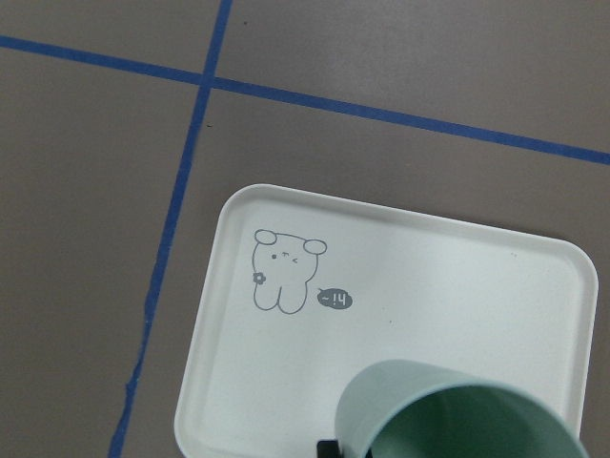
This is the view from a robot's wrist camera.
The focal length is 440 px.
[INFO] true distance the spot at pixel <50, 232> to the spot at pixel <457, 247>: 32.5 cm
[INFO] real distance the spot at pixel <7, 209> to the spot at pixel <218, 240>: 17.3 cm
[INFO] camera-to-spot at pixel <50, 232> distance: 35.0 cm
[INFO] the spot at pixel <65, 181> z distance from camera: 35.4 cm
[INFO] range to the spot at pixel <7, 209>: 35.1 cm
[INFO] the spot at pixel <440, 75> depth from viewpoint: 36.7 cm
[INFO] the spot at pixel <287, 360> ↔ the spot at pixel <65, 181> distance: 22.8 cm
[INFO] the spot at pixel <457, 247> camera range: 35.1 cm
